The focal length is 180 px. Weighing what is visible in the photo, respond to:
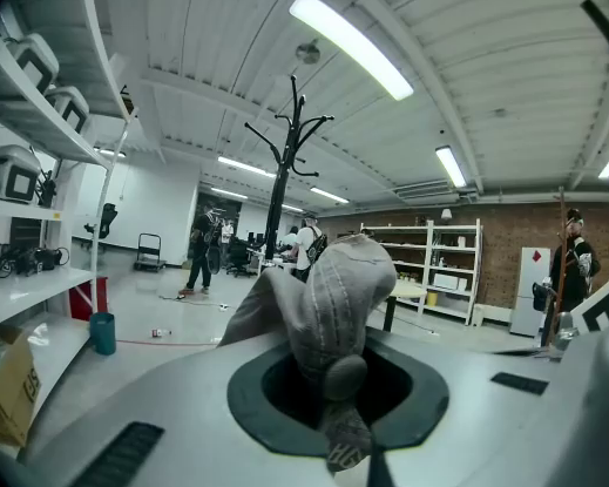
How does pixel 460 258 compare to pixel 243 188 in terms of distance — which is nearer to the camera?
pixel 460 258

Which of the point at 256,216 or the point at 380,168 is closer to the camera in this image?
the point at 380,168

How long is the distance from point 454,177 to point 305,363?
10.526ft

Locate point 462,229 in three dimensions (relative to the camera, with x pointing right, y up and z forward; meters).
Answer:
(3.088, 0.269, 2.659)

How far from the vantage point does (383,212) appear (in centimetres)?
441.6

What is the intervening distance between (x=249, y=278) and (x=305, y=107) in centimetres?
392.5

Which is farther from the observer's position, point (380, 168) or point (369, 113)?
point (380, 168)

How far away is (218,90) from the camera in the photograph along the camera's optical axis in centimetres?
173.7

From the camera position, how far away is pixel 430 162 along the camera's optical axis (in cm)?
243.5

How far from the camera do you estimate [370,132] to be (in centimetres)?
219.1

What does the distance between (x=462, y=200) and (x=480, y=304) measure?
2186 millimetres

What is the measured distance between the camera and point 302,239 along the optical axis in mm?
2611

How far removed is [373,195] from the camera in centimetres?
436.6

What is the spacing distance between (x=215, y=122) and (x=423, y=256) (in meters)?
4.788

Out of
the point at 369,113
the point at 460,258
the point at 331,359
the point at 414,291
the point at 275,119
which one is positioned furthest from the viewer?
the point at 460,258

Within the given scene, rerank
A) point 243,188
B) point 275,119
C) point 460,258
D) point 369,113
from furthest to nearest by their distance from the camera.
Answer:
point 243,188, point 460,258, point 275,119, point 369,113

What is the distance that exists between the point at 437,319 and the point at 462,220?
7.368 feet

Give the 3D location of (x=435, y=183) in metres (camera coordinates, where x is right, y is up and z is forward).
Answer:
(2.650, 1.235, 2.904)

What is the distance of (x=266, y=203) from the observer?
493.2 cm

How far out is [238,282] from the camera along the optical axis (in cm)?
398.9

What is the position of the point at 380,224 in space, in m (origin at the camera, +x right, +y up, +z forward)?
(2.024, 0.503, 4.407)

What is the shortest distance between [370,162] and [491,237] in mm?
2970

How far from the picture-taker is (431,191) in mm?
3068
